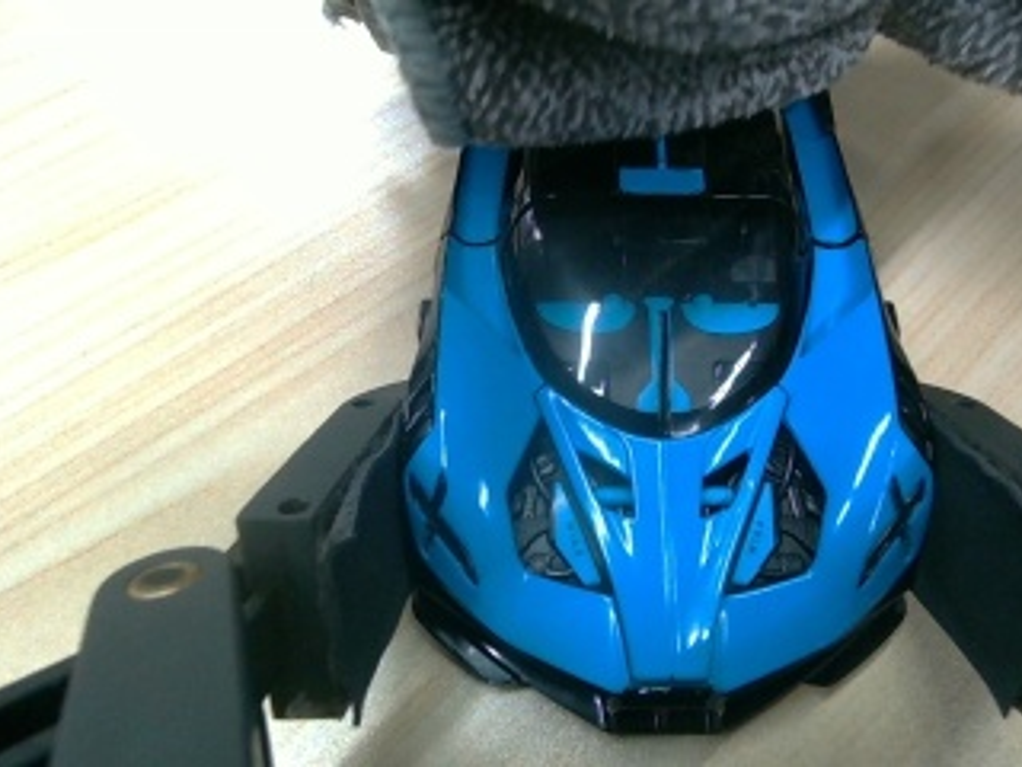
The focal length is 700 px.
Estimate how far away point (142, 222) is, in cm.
13.6
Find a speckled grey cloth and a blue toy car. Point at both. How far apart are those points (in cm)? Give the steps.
Speckled grey cloth: at (528, 71), depth ≈ 7.6 cm
Blue toy car: at (665, 436), depth ≈ 8.0 cm
Offset across the image ≈ 4.3 cm
Depth offset = 8.0 − 7.6 = 0.4 cm
Distance = √(offset across the image² + depth offset²) = √(4.3² + 0.4²) = 4.3 cm
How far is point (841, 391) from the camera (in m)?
0.08
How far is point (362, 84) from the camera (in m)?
0.16
